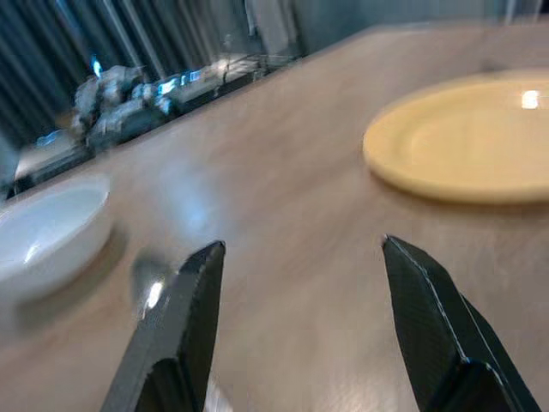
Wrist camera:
From this vantage point, how far off is pixel (263, 111) in mm? A rough figure will do.
Answer: 610 mm
Give me the difference in range between pixel (334, 136) and pixel (269, 390), the first being farther. Report lengths in mm. A rough figure will do.
Answer: 236 mm
How far does pixel (342, 221) lie from the point of view of this shot in mm? A rough figure will do.
Answer: 291 mm
I'd like to know the distance between pixel (334, 136) and pixel (54, 376). Report lengths in mm. A rough figure will do.
Answer: 356 mm
Looking at this photo, what's the depth of pixel (490, 231) in mm? A rough figure will do.
Answer: 234 mm
Along the viewing direction, how far away is pixel (257, 245) in mm? A rough figure will do.
Answer: 301 mm
